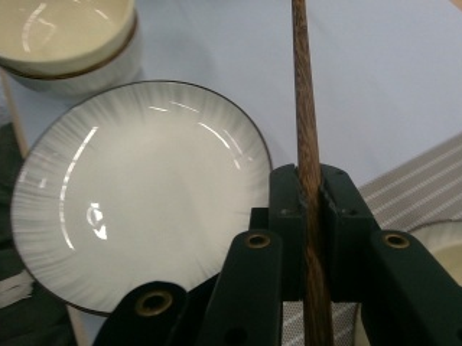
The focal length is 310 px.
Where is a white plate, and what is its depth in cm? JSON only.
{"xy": [142, 185], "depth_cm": 25.4}
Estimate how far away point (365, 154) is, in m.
0.294
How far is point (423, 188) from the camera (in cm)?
28.3
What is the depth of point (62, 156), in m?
0.244
